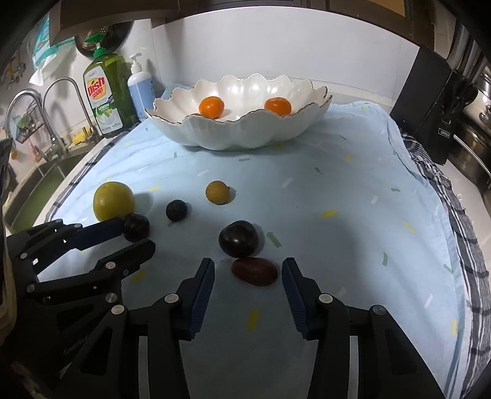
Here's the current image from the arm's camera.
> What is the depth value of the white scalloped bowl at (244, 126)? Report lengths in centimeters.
17.0 centimeters.
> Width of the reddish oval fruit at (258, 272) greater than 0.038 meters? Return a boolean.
False
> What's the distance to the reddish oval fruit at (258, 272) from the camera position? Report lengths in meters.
0.120 meters.
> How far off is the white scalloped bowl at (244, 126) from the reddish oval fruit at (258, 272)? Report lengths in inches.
5.2 inches.
